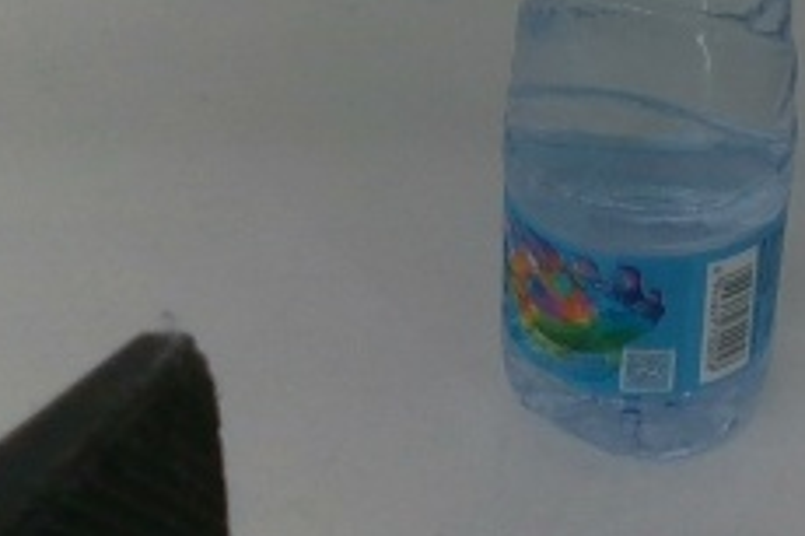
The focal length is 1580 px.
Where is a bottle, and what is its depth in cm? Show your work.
Position in the image: (649, 96)
Edges: (513, 86), (793, 91)
Size in the image = sqrt((793 - 513)^2 + (91 - 86)^2) = 280 px
Actual size: about 6.1 cm
Distance = focal length * actual size / size in the image = 1580 * 6.1 / 280 = 34.4 cm
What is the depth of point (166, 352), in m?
0.113
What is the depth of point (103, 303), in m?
0.409
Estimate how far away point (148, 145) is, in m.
0.478
